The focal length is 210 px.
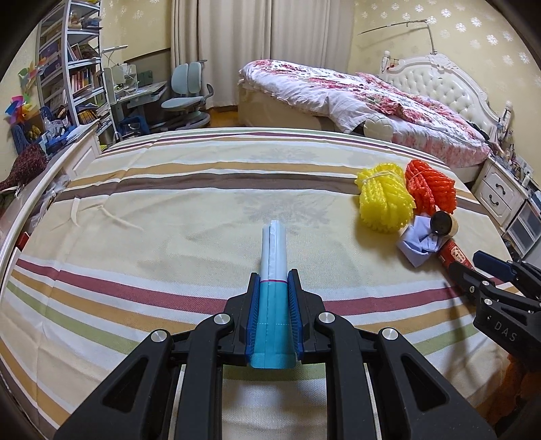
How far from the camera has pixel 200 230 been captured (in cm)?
16.8

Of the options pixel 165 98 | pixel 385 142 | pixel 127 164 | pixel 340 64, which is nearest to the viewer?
pixel 127 164

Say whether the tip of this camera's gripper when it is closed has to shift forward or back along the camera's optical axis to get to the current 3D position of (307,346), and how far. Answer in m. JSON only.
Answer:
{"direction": "back", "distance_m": 0.065}

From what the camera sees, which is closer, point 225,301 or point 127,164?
point 225,301

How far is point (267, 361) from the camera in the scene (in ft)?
0.272

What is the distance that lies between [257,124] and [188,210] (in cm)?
159.2

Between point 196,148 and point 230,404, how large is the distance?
1.004 feet

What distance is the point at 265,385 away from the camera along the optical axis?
9.1 centimetres

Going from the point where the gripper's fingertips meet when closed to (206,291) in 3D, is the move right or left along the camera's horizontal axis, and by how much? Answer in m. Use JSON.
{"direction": "left", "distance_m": 0.045}

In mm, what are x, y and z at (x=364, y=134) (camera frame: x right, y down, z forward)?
(267, -273, 520)

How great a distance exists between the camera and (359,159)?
0.891ft

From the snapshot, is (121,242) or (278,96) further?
(278,96)

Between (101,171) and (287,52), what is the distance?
278.6 centimetres

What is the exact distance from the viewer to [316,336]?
7.1 cm

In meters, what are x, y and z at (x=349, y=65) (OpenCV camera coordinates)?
(1.160, -2.460, 2.262)

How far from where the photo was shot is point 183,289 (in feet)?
0.426

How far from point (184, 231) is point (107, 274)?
0.268 feet

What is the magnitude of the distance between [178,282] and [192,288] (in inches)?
0.52

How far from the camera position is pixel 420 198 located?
17.8 cm

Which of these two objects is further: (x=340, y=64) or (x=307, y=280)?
(x=340, y=64)

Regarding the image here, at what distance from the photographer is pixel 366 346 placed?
64 mm

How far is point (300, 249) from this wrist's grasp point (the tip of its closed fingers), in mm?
40

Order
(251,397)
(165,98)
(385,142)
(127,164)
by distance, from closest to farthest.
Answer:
1. (251,397)
2. (127,164)
3. (385,142)
4. (165,98)

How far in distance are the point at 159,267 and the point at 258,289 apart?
8.6cm

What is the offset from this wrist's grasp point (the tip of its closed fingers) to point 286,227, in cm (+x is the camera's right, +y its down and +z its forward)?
(1.2, -3.5, 4.4)

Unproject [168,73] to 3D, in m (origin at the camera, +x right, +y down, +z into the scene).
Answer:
(-1.258, -1.849, 1.728)

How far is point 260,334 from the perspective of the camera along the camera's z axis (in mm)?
90
